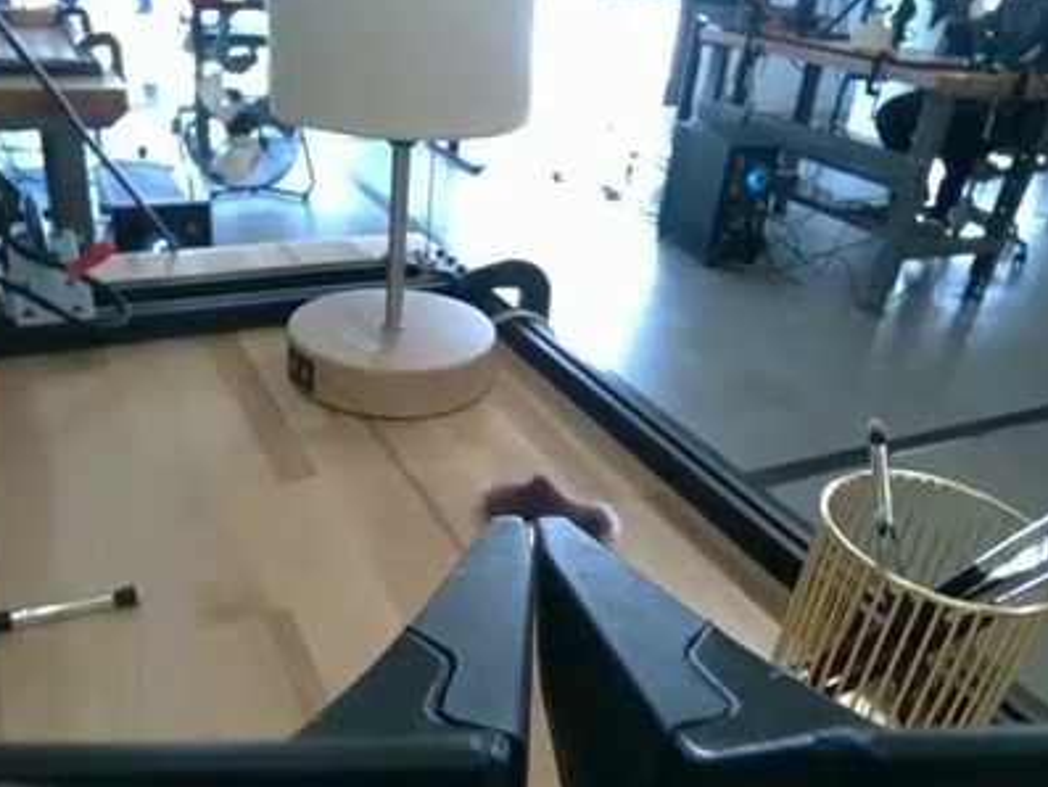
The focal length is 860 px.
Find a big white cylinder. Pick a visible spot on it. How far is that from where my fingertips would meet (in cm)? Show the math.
Where the fingertips would meet: pixel (549, 561), depth ≈ 10.9 cm
Big white cylinder: pixel (402, 22), depth ≈ 42.9 cm
Ahead = object depth - fingertip depth = 42.9 - 10.9 = 32.0 cm
Right of the fingertips ≈ -4.2 cm
Down from the fingertips ≈ -21.5 cm
Distance = √(ahead² + right² + down²) = √(32.0² + (-4.2)² + (-21.5)²) = 38.8 cm
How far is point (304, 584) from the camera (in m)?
0.396
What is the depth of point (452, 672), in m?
0.066
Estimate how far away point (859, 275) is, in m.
3.414
